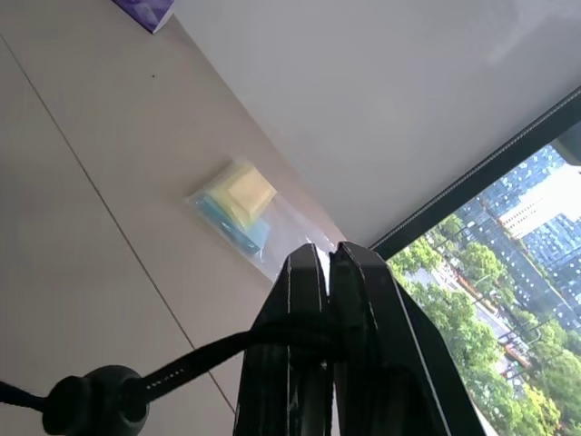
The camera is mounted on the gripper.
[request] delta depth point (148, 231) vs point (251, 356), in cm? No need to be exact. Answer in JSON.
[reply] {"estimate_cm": 22}
